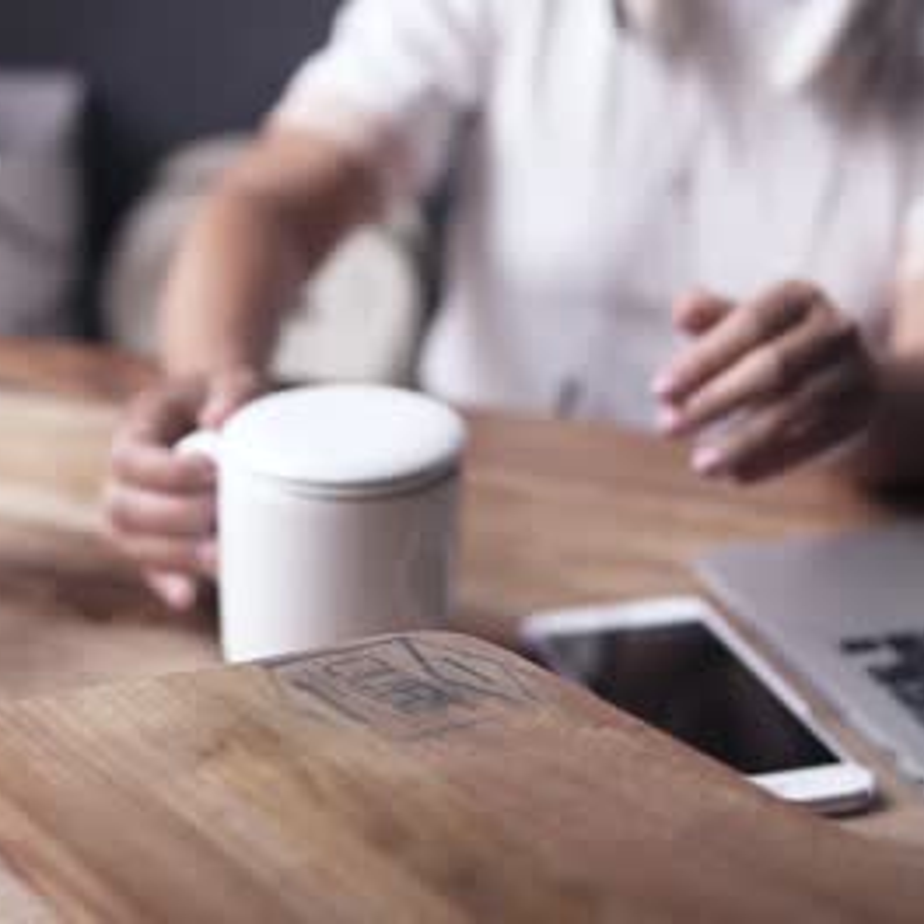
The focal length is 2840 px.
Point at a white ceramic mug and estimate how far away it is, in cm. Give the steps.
Location: (334, 516)
Edges: (246, 659), (411, 393)
Size in the image = sqrt((411 - 246)^2 + (659 - 393)^2) = 313 px
True size ≈ 11.3 cm
Distance from the camera = focal length * true size / size in the image = 2840 * 11.3 / 313 = 102.5 cm
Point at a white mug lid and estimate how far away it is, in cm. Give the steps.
Location: (344, 435)
Edges: (225, 435), (463, 435)
Size in the image = 463 - 225 = 238 px
True size ≈ 8.6 cm
Distance from the camera = focal length * true size / size in the image = 2840 * 8.6 / 238 = 102.6 cm
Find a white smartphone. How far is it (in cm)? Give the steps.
Location: (701, 694)
Edges: (537, 614), (876, 792)
Size in the image = sqrt((876 - 537)^2 + (792 - 614)^2) = 383 px
True size ≈ 14.6 cm
Distance from the camera = focal length * true size / size in the image = 2840 * 14.6 / 383 = 108.3 cm
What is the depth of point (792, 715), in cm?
106.7
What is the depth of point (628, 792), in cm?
86.5
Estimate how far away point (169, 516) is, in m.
1.141
